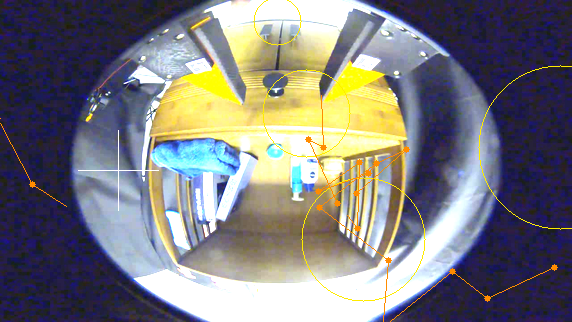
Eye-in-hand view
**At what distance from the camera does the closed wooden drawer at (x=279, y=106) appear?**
Approximately 8.6 inches

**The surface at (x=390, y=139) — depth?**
Approximately 9.0 inches

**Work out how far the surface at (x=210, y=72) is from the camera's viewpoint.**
Approximately 3.2 inches

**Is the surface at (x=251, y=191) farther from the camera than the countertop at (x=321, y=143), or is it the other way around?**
The surface at (x=251, y=191)

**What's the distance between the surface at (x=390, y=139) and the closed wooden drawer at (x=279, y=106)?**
Approximately 8.7 inches

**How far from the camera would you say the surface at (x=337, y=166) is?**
Approximately 18.8 inches

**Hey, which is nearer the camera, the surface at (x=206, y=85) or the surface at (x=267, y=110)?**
The surface at (x=206, y=85)

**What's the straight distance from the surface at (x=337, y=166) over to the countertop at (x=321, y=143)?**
Approximately 9.2 inches

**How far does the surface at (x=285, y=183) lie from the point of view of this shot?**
Approximately 22.6 inches

